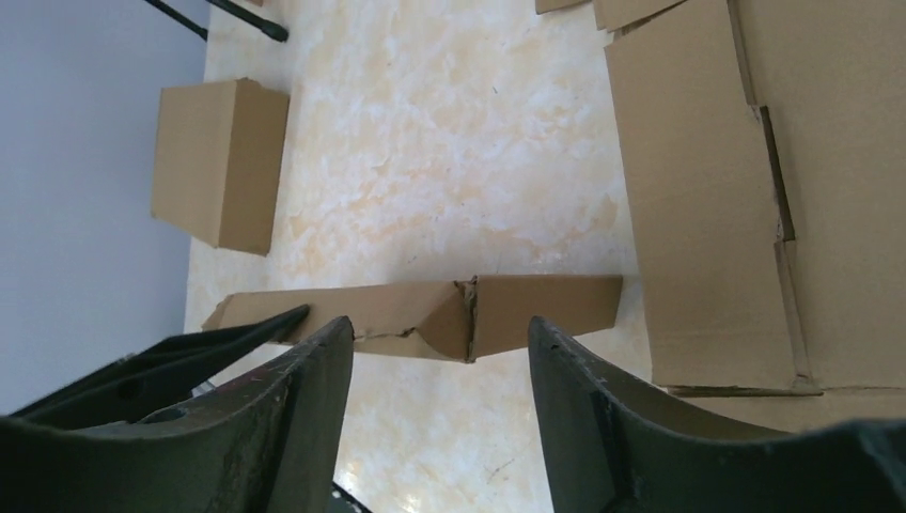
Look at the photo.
Question: What side-to-side motion aligns the claw with the cardboard seen at (x=420, y=320)? In cm, please. Digits only. Positive means right.
Answer: -0.8

Question: Where along the depth axis is the cardboard seen at (x=420, y=320), counting from the camera? In cm, please. Digits only.
Answer: 16.4

